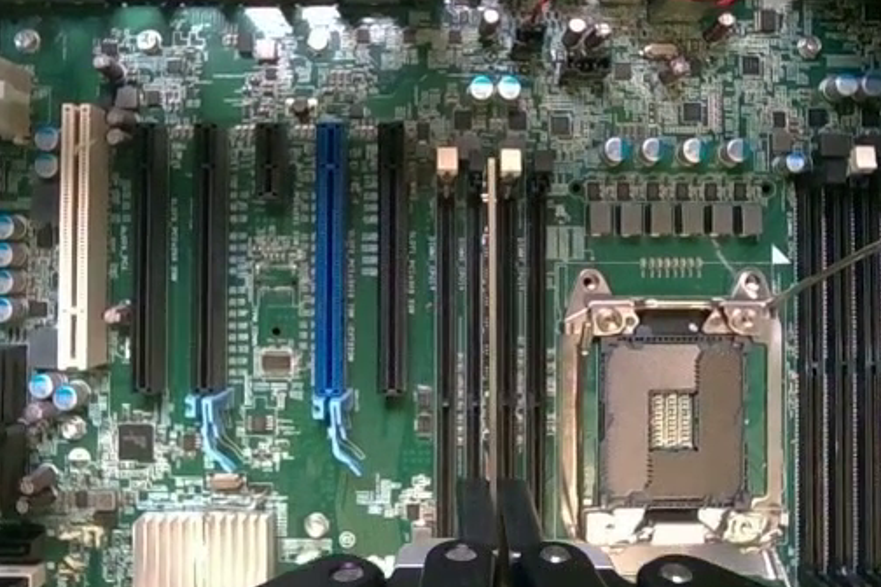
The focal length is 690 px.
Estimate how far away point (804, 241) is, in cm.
23.4
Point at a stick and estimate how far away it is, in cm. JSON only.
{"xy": [492, 324], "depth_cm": 22.8}
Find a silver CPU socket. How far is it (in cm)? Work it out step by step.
Position in the image: (677, 413)
Endpoints: (558, 424), (782, 424)
Size in the image = 782 - 558 = 224 px
Physical size ≈ 7.8 cm
Distance = focal length · physical size / size in the image = 690 · 7.8 / 224 = 24.0 cm
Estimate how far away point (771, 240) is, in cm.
23.8
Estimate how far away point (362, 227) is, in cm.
23.6
